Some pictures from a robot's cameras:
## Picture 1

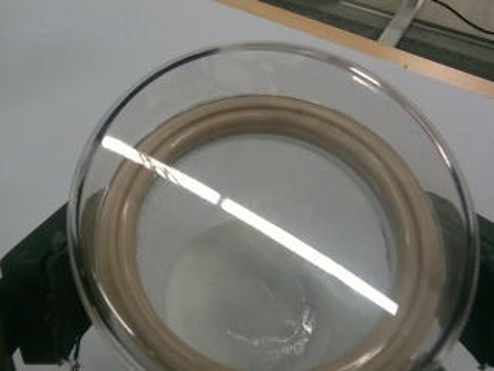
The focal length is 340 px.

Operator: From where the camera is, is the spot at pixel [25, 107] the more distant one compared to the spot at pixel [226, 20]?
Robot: No.
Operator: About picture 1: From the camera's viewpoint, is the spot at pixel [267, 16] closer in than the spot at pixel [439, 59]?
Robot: Yes.
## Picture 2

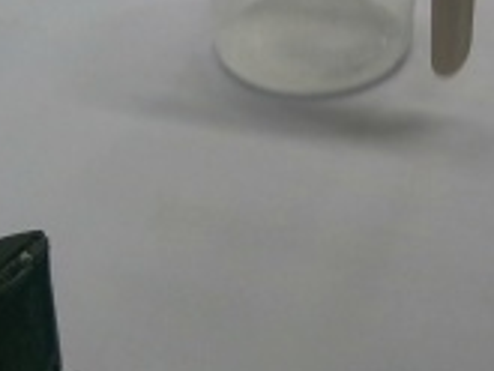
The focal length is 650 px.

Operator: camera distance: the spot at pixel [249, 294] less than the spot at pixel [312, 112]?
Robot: Yes.
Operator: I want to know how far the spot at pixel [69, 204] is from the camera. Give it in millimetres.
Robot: ~221 millimetres.
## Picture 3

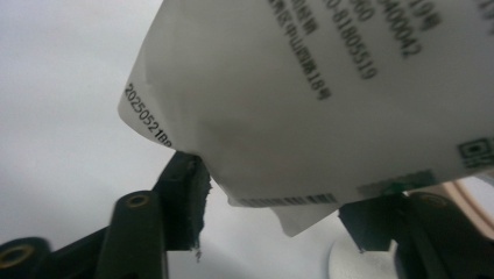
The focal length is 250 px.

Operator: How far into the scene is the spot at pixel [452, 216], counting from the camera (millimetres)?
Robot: ~62 millimetres.
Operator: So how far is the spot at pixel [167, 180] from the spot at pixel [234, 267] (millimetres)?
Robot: ~91 millimetres.
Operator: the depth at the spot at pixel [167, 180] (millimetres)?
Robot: ~72 millimetres.
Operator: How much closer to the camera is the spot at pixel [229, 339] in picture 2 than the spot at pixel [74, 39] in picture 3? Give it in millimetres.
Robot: 97 millimetres.
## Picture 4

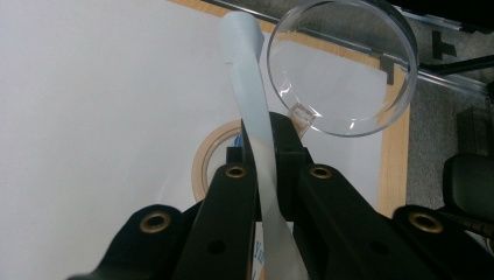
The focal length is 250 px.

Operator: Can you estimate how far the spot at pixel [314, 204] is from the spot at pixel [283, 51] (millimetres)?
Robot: ~101 millimetres.
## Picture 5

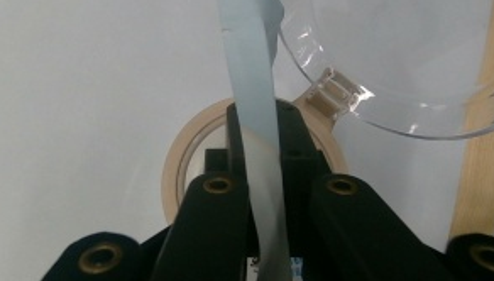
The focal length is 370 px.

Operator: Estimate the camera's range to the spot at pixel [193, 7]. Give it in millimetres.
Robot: ~263 millimetres.
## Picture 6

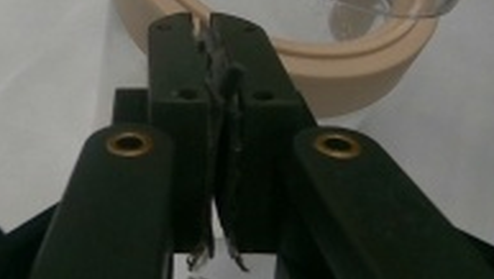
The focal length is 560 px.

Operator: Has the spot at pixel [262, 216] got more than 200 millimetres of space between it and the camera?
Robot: No.
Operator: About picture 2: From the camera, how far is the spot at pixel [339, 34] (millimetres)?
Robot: ~236 millimetres.
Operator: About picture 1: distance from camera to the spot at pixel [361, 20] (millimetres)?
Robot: ~1380 millimetres.
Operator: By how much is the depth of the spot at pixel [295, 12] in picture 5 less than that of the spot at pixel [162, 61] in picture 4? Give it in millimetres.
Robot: 189 millimetres.
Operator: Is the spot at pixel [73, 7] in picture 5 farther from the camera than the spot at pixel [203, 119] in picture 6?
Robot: Yes.
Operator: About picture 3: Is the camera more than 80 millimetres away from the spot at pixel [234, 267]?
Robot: Yes.
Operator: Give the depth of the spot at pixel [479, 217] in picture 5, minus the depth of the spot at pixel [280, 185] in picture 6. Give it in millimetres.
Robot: 177 millimetres.
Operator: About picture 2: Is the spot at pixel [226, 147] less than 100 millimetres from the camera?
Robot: No.
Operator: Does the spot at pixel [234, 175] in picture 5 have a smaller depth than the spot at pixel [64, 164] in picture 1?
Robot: Yes.
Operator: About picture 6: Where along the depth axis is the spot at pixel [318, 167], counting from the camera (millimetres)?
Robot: ~74 millimetres.
